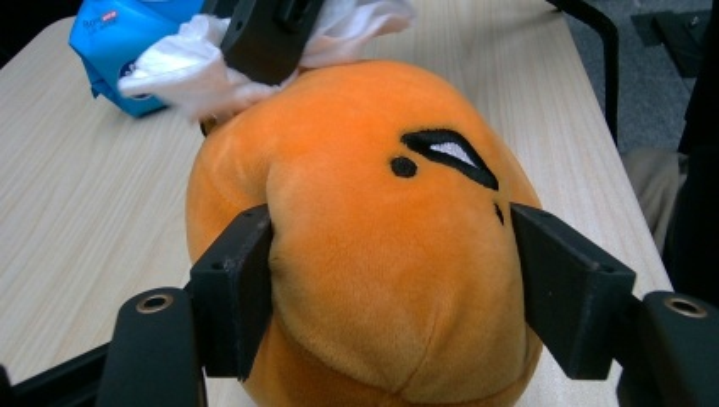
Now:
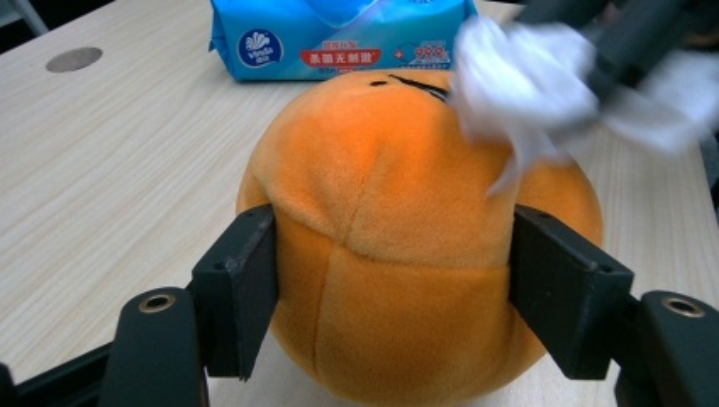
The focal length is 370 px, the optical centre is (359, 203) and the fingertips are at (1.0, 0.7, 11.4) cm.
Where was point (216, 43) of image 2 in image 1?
[97, 87]
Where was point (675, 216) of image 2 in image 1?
[560, 102]
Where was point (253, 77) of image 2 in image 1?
[149, 108]
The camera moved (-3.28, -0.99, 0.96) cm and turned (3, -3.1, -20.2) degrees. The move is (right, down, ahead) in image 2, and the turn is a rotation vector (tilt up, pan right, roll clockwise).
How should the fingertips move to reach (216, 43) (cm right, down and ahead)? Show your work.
Same point in image 1: (97, 87)
Lens distortion: small
With the camera's turn undone = (97, 87) rotated by (-3, 3.1, 20.2) degrees = (180, 36)
Shift in x = 180 - 216 = -36 px
Pixels from centre = 180 - 359 = -179 px
Depth = (focal length * move right - pixels from centre * move ahead) / shift = (370 * (-3.28) - (-179) * 0.96) / (-36) = (-1213.6 - (-171.84)) / (-36) = -1041.76 / (-36) = 28.9 cm
Right of the camera ~ -11.3 cm
Down from the camera ~ -12.7 cm
From the fingertips = (right, down, depth) - fingertips = (-11.3, -12.7, 28.9) - (1.0, 0.7, 11.4) = (-12.3, -13.4, 17.5) cm
Is that point where the fingertips would close? no
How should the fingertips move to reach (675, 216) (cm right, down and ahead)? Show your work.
Same point in image 1: (560, 102)
Lens distortion: small
With the camera's turn undone = (560, 102) rotated by (-3, 3.1, 20.2) degrees = (605, 200)
Shift in x = 605 - 675 = -70 px
Pixels from centre = 605 - 359 = 246 px
Depth = (focal length * move right - pixels from centre * move ahead) / shift = (370 * (-3.28) - 246 * 0.96) / (-70) = (-1213.6 - 236.16) / (-70) = -1449.76 / (-70) = 20.7 cm
Right of the camera ~ 17.9 cm
Down from the camera ~ 0.7 cm
From the fingertips = (right, down, depth) - fingertips = (17.9, 0.7, 20.7) - (1.0, 0.7, 11.4) = (16.9, 0.0, 9.3) cm
Is that point where the fingertips would close? no
